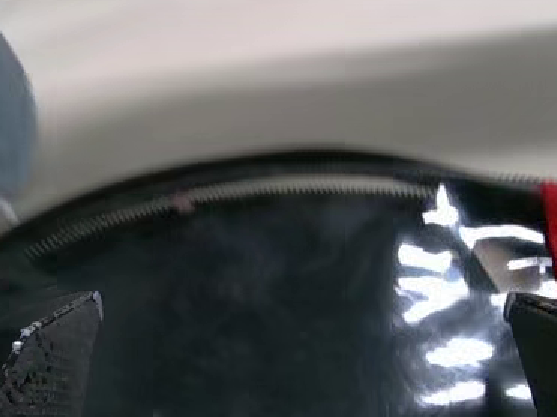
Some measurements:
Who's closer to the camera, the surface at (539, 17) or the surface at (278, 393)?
the surface at (278, 393)
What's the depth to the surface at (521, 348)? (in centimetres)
9.4 cm
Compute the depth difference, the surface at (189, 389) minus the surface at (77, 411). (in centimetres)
2.8 cm
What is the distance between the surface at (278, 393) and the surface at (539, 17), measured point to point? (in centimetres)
18.6 cm
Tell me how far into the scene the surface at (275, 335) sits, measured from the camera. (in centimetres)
12.2 cm
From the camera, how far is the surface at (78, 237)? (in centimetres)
14.6 cm
